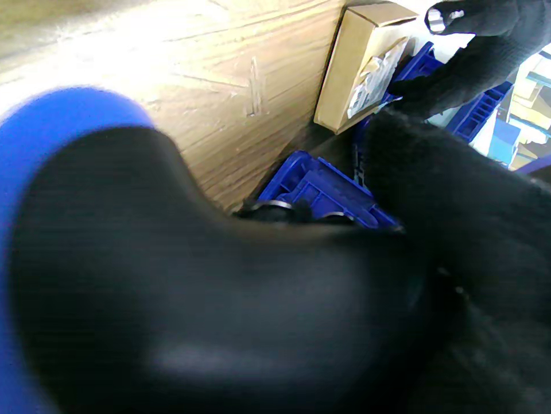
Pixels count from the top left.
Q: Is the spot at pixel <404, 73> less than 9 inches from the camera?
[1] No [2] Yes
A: 1
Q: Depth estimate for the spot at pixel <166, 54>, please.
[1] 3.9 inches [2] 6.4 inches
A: 2
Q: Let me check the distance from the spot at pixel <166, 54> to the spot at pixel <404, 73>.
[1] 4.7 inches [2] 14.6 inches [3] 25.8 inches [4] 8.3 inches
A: 2
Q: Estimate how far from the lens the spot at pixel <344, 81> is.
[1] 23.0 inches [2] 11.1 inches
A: 2
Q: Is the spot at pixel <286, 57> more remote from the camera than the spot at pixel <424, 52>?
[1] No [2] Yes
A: 1
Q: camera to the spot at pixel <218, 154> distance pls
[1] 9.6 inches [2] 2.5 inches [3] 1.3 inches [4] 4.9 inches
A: 1
